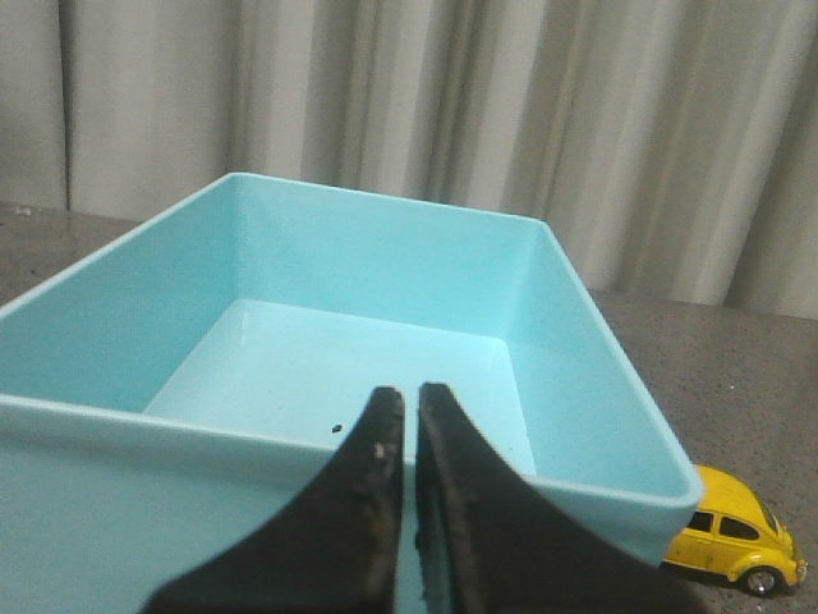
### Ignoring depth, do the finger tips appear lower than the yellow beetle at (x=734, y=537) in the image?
No.

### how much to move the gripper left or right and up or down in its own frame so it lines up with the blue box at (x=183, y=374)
Left by 5.3 inches / down by 4.6 inches.

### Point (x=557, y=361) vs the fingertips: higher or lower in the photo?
Higher.

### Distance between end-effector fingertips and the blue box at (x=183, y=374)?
12.0 inches.

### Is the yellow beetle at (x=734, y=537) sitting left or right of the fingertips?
Right.

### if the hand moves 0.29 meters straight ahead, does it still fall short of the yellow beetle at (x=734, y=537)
No.

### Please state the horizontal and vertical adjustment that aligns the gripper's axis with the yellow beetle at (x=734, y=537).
Right by 6.1 inches / down by 5.8 inches.

